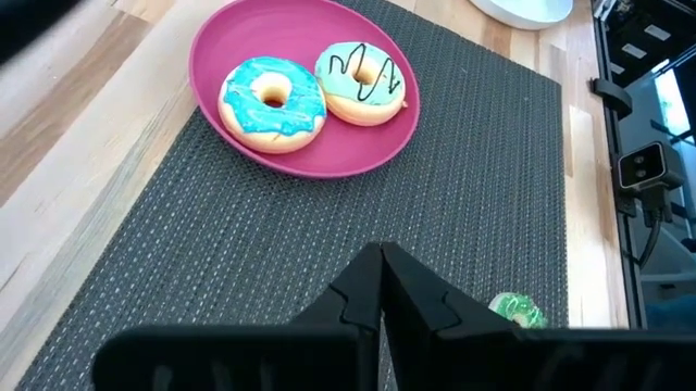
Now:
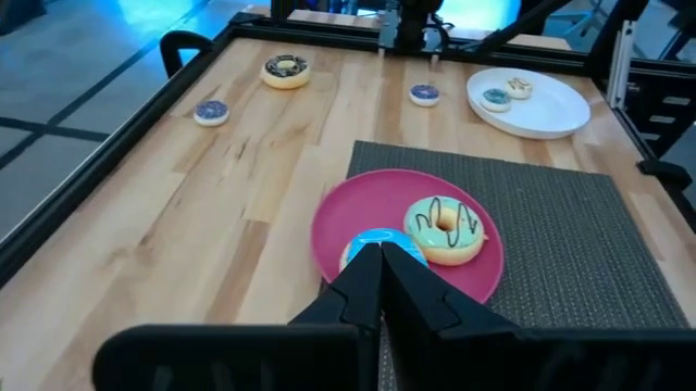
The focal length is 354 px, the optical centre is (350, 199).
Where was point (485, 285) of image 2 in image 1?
[383, 152]
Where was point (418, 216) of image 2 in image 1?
[333, 57]
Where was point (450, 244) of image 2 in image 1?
[359, 98]
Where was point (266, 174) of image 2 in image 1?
out of view
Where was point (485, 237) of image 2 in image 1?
[404, 104]
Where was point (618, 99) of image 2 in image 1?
[604, 9]
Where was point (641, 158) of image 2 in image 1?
[597, 75]
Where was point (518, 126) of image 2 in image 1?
[489, 0]
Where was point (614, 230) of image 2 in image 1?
[540, 138]
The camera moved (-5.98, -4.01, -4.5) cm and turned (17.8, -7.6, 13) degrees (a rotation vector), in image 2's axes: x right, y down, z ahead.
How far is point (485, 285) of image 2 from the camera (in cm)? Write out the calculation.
Same point in image 1: (383, 152)
Lens distortion: small
Without the rotation = (383, 152) rotated by (-17.8, 7.6, -13) degrees = (432, 250)
Shift in x = 432 − 485 = -53 px
Pixels from centre = 432 − 350 = 82 px
Depth = (focal length × move right − pixels from centre × move ahead) / shift = (354 × (-5.98) − 82 × (-4.5)) / (-53) = (-2116.92 − (-369)) / (-53) = -1747.92 / (-53) = 33.0 cm
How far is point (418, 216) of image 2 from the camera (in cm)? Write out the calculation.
Same point in image 1: (333, 57)
Lens distortion: small
Without the rotation = (333, 57) rotated by (-17.8, 7.6, -13) degrees = (362, 175)
Shift in x = 362 − 418 = -56 px
Pixels from centre = 362 − 350 = 12 px
Depth = (focal length × move right − pixels from centre × move ahead) / shift = (354 × (-5.98) − 12 × (-4.5)) / (-56) = (-2116.92 − (-54)) / (-56) = -2062.92 / (-56) = 36.8 cm
